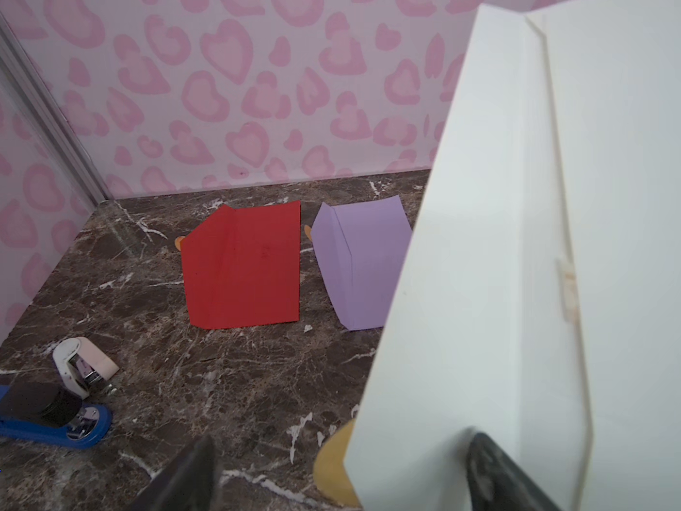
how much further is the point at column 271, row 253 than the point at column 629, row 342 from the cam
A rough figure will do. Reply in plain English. That's about 362 mm.
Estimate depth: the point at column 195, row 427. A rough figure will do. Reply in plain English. Maybe 305 mm.
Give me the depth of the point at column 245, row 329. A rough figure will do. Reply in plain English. Around 376 mm.
